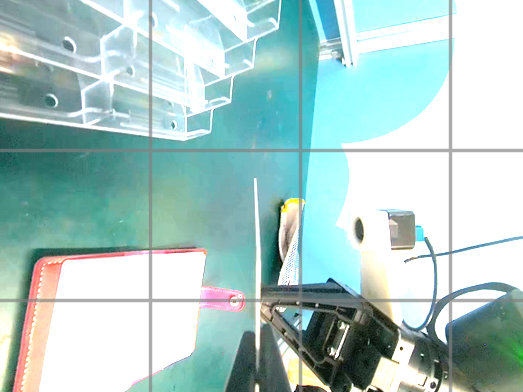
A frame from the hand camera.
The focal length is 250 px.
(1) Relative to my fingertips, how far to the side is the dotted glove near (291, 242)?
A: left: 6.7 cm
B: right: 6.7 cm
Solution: B
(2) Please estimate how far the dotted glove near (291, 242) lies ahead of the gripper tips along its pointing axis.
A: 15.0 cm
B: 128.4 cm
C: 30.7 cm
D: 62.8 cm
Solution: C
